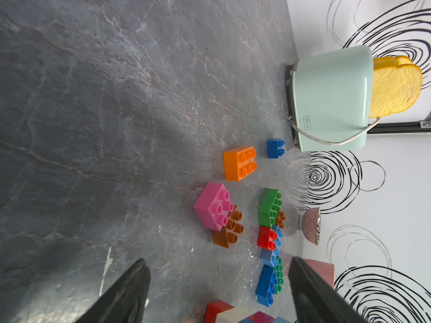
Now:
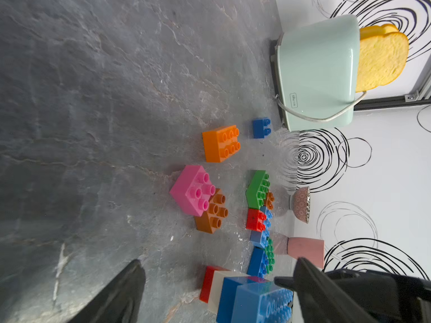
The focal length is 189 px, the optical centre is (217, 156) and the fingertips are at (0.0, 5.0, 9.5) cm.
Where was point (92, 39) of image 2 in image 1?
[145, 76]
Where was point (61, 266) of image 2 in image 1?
[107, 267]
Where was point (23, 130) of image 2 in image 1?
[92, 151]
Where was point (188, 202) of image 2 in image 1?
[210, 217]
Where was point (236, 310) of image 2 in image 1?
out of view
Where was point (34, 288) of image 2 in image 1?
[87, 283]
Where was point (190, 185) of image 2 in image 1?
[212, 201]
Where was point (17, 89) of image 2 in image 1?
[91, 118]
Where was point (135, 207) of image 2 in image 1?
[165, 219]
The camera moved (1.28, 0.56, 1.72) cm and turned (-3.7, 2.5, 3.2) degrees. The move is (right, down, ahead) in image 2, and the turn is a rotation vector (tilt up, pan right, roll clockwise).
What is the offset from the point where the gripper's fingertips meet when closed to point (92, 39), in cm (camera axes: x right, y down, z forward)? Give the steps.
In image 1: (145, 76)
Lens distortion: small
Without the rotation = (145, 76) rotated by (3.7, -2.5, -3.2) degrees = (128, 64)
Parallax in x = 128 - 92 = 36 px
Pixels from centre = 128 - 217 = -89 px
Depth = (focal length * move right - pixels from centre * move ahead) / parallax = (189 * 1.28 - (-89) * 1.72) / 36 = (241.92 - (-153.08)) / 36 = 395 / 36 = 11.0 cm
Right of the camera ~ -7.3 cm
Down from the camera ~ -6.4 cm
Offset = (right, down, depth) - fingertips = (-7.3, -6.4, 11.0) - (0.0, 5.0, 9.5) = (-7.3, -11.4, 1.5) cm
If I closed now, would that point be between the fingertips? no
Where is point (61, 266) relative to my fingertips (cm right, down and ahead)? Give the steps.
In image 1: (107, 267)
Lens distortion: small
Without the rotation = (107, 267) rotated by (3.7, -2.5, -3.2) degrees = (106, 260)
Parallax in x = 106 - 61 = 45 px
Pixels from centre = 106 - 217 = -111 px
Depth = (focal length * move right - pixels from centre * move ahead) / parallax = (189 * 1.28 - (-111) * 1.72) / 45 = (241.92 - (-190.92)) / 45 = 432.84 / 45 = 9.6 cm
Right of the camera ~ -8.0 cm
Down from the camera ~ 5.3 cm
Offset = (right, down, depth) - fingertips = (-8.0, 5.3, 9.6) - (0.0, 5.0, 9.5) = (-8.0, 0.3, 0.1) cm
If I closed now, would that point be between the fingertips? no
